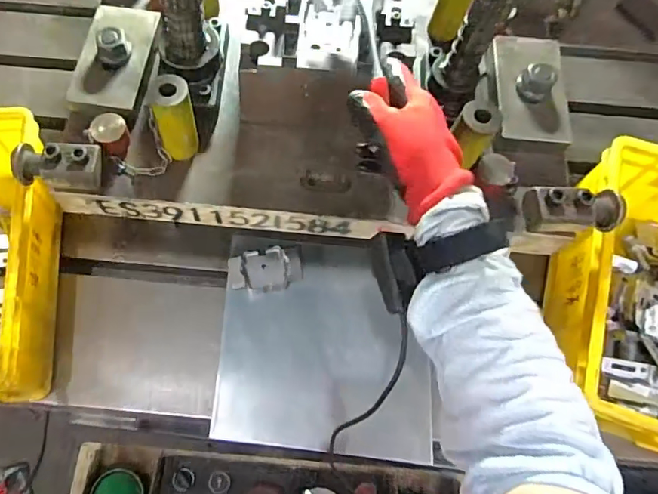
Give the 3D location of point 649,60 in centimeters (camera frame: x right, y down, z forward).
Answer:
(51.5, -30.1, 89.8)

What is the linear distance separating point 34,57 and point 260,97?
0.524 meters

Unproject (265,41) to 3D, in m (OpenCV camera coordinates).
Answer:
(-0.067, -0.212, 0.520)

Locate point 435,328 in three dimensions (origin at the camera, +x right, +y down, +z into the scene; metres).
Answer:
(0.081, 0.064, 0.394)

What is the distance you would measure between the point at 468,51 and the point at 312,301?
1.101 feet

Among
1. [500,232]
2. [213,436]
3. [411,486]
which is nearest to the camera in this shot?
[500,232]

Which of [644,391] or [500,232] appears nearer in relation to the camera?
[500,232]

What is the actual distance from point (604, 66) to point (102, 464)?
1019 mm

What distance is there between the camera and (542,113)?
0.630 metres

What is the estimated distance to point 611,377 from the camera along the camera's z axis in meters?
0.587

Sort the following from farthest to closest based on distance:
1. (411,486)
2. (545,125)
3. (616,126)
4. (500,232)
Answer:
(616,126)
(411,486)
(545,125)
(500,232)

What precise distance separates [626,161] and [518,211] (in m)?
0.188

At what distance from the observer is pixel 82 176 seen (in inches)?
20.02

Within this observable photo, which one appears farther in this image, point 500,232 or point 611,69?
point 611,69

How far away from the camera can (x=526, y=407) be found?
0.351m

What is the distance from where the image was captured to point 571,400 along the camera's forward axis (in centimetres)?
36.1

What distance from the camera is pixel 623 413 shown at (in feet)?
1.731

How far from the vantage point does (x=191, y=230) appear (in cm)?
67.5

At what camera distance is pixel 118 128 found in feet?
1.733

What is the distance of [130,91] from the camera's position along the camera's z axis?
0.565 meters

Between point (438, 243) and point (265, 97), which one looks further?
point (265, 97)

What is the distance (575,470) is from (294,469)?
45.3 cm

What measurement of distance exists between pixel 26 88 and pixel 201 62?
37.9cm
